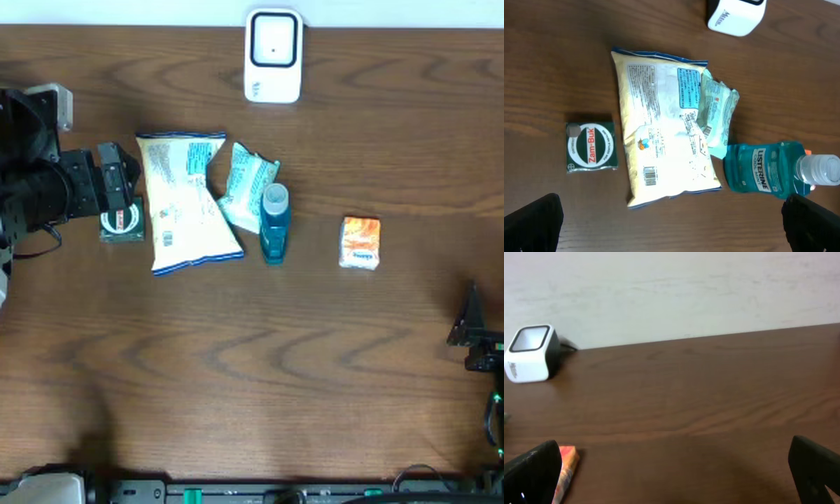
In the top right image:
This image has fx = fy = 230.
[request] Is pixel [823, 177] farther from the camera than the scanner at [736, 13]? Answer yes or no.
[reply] no
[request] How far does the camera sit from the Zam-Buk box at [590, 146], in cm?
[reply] 29 cm
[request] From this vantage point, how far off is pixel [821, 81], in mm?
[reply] 504 mm
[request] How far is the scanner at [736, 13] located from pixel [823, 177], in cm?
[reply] 29 cm
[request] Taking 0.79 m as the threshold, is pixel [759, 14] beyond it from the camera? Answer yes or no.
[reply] no
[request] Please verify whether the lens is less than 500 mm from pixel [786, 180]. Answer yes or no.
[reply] yes
